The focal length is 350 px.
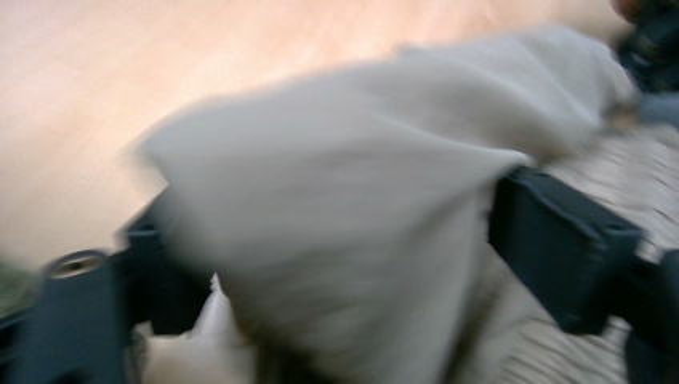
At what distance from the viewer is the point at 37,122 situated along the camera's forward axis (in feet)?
0.77

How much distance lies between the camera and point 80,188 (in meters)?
0.20

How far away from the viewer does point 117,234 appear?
187mm

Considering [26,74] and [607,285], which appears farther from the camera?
[26,74]

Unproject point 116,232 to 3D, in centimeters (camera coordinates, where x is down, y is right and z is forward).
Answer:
(2.2, -12.1, 18.7)

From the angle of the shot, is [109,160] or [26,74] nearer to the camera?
[109,160]

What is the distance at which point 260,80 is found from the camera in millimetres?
255

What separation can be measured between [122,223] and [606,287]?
0.693 feet

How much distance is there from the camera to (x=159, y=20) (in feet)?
0.99

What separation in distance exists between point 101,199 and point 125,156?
3.2 cm

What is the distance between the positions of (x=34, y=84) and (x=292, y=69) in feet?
0.62

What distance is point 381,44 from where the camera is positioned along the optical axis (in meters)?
0.28

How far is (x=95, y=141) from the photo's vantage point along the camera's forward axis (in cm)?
22.4

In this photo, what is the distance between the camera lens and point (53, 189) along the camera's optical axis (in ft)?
0.67

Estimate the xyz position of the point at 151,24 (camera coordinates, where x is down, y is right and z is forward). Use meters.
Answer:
(-0.144, -0.162, 0.297)

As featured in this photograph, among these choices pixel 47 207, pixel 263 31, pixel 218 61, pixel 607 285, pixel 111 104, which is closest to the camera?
pixel 607 285

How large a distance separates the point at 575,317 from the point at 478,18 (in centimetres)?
30.2
